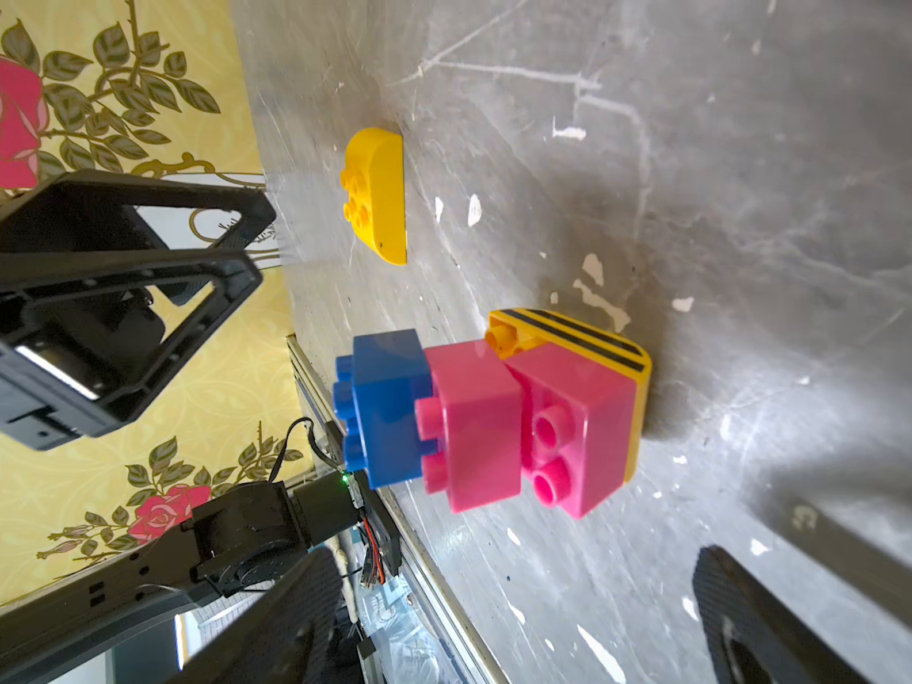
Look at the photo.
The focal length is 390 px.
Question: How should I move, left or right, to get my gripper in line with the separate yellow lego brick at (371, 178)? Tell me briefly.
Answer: Left, I think.

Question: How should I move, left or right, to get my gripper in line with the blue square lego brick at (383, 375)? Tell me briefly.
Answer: Left, I think.

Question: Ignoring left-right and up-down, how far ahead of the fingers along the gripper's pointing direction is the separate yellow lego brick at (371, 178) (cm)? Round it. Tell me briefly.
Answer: Something like 15 cm.

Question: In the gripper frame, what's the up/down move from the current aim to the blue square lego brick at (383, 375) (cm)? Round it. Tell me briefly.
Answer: Move 4 cm up.

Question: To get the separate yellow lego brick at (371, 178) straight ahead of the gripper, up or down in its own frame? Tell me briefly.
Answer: Move up.

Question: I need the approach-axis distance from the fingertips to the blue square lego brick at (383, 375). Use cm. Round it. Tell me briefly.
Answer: Still 2 cm.

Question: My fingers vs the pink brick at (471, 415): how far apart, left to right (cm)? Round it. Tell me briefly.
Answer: It comes to 1 cm left.

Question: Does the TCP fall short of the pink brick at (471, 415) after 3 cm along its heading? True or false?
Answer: false

